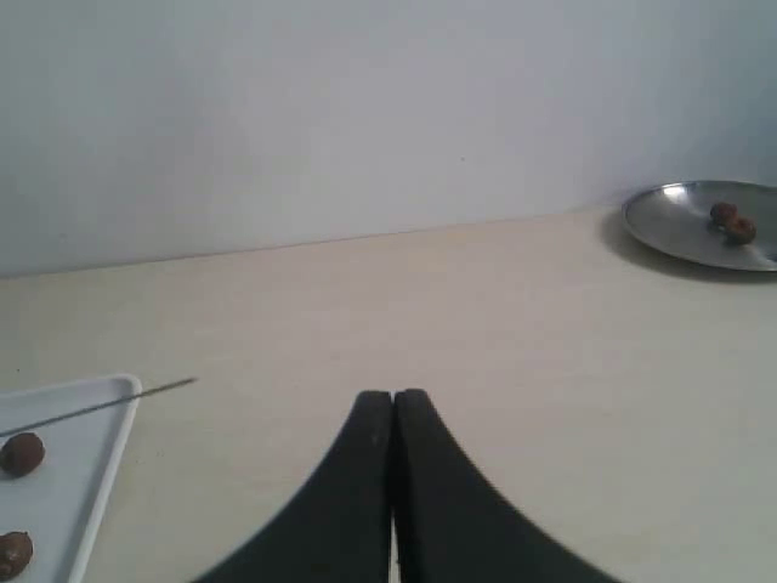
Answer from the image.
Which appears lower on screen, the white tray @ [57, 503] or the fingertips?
the white tray @ [57, 503]

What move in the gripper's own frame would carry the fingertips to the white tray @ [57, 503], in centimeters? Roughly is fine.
left by 21 centimetres, then down by 20 centimetres, then forward by 21 centimetres

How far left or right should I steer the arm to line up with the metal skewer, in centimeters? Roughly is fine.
left by 16 centimetres

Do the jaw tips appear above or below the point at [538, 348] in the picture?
below

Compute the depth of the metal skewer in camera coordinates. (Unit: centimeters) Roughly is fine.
48 centimetres

